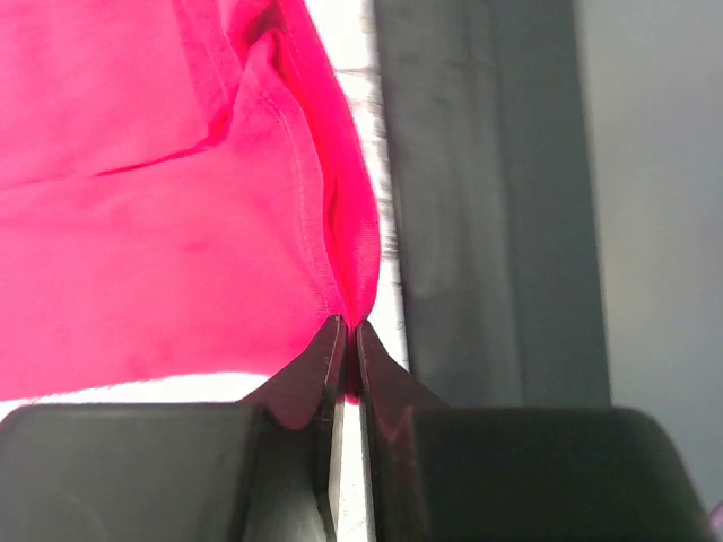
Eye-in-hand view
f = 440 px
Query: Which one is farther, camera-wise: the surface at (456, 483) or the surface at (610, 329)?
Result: surface at (610, 329)
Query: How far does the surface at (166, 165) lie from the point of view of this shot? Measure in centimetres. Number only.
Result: 23.4
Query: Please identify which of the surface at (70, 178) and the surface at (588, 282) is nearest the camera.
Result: surface at (70, 178)
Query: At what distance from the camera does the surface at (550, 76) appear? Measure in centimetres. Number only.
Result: 25.6
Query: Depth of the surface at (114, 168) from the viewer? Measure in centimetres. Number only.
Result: 23.2
